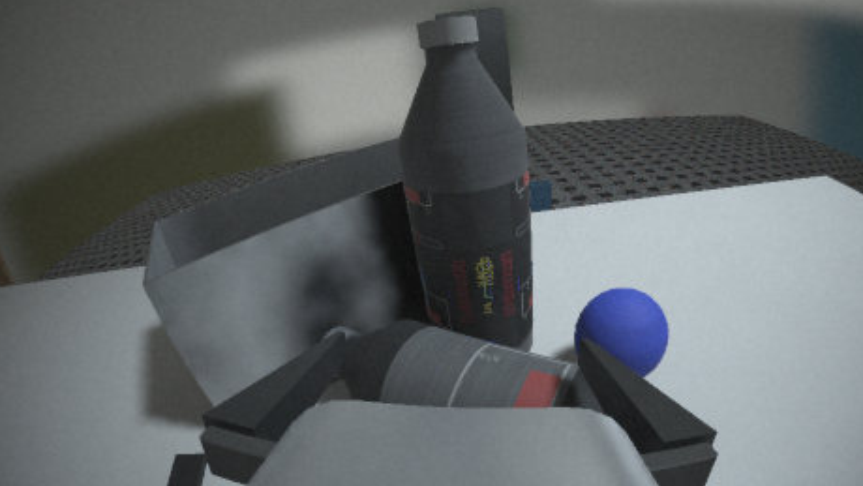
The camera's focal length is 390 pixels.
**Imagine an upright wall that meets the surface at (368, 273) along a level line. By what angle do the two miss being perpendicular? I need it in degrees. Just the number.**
90

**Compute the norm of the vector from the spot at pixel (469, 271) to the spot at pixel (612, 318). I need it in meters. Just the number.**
0.079

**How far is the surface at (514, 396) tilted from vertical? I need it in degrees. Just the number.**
72

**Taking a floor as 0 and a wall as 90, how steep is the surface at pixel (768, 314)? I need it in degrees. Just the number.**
0

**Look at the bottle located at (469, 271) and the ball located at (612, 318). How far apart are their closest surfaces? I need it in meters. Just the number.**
0.030

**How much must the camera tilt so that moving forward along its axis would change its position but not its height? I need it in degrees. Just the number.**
27

